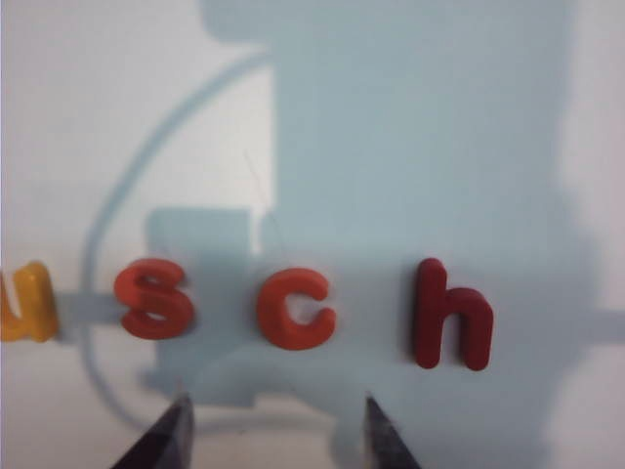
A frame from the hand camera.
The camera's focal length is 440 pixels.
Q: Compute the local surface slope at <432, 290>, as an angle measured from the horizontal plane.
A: 9 deg
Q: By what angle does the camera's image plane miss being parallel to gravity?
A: 73 deg
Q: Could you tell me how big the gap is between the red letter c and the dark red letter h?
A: 22 millimeters
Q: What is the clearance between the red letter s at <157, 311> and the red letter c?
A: 19 millimeters
